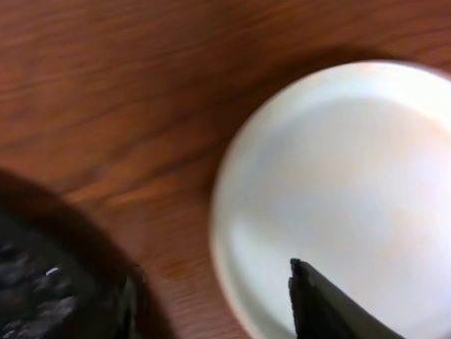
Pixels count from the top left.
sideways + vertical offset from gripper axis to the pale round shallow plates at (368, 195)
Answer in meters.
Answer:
Shift 0.103 meters to the right and 0.028 meters down.
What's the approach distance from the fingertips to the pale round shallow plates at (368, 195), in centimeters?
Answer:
11.0 centimeters in the pointing direction.
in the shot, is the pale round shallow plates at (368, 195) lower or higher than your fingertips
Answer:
In the shot, the pale round shallow plates at (368, 195) appears higher than the fingertips.
